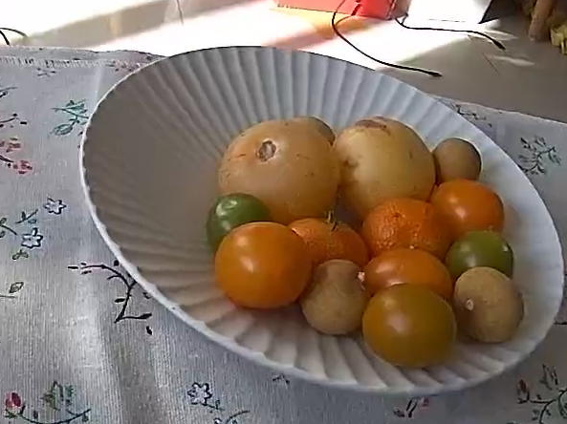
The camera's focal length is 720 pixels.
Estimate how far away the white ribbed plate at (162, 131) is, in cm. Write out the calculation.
Physical size ≈ 19.5 cm
Opposite edges: (84, 140), (561, 299)
Size in pixels = sqrt((561 - 84)^2 + (299 - 140)^2) = 503 px
Distance from the camera = focal length * physical size / size in pixels = 720 * 19.5 / 503 = 27.9 cm
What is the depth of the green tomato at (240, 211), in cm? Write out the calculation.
Physical size ≈ 2.3 cm
Opposite edges: (205, 230), (261, 201)
Size in pixels = sqrt((261 - 205)^2 + (230 - 201)^2) = 63 px
Distance from the camera = focal length * physical size / size in pixels = 720 * 2.3 / 63 = 26.3 cm
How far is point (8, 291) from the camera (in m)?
0.250
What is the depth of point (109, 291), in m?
0.258
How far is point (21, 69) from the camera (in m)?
0.345
